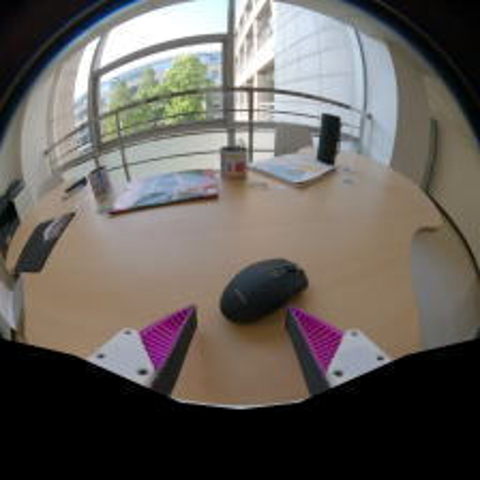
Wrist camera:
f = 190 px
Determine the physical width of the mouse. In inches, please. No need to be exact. 2 in.
